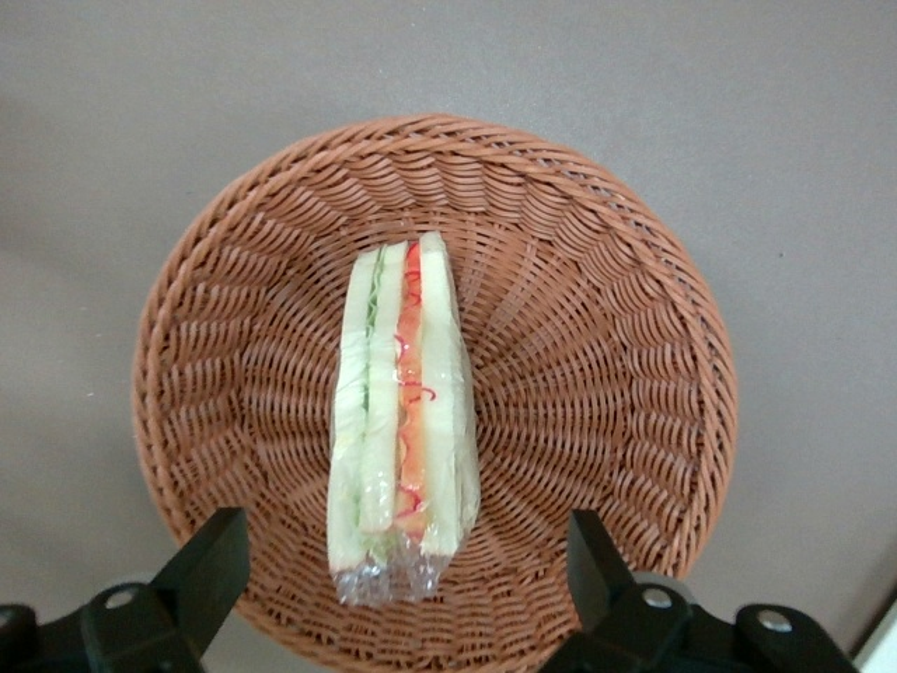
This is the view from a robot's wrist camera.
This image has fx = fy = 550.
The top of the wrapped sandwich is 0.14 meters above the table.
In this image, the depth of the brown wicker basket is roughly 0.29 meters.
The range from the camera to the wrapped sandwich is 0.20 meters.
